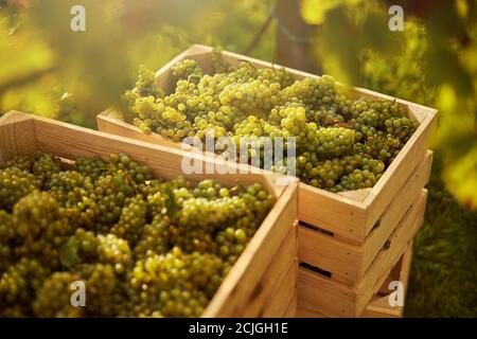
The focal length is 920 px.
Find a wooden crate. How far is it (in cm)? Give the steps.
Position in the image: (330, 213)
Edges: (158, 83), (396, 226)
Apparent size = √((396 - 158)² + (226 - 83)²) = 278 px
Actual size ≈ 43.0 cm
Depth = focal length × actual size / apparent size = 920 × 43.0 / 278 = 142.3 cm
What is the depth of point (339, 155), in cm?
144.7
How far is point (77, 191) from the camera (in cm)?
132.3
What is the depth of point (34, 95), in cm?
102.3
